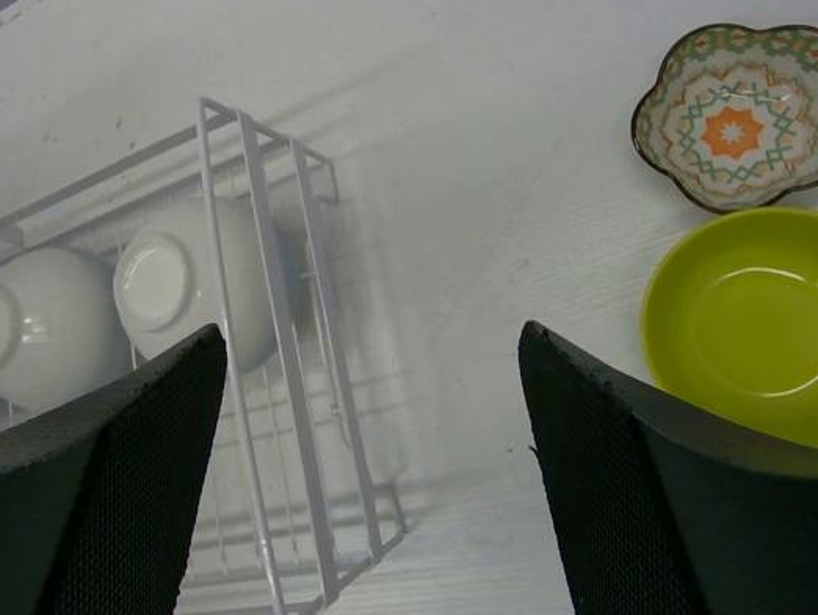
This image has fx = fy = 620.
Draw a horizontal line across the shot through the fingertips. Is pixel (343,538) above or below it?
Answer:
Pixel (343,538) appears below the fingertips in the shot.
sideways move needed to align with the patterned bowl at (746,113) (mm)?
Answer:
Roughly 198 mm to the right.
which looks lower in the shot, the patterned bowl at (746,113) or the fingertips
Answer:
In the shot, the fingertips appear lower than the patterned bowl at (746,113).
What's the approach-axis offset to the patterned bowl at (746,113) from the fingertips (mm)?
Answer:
Looks like 182 mm.
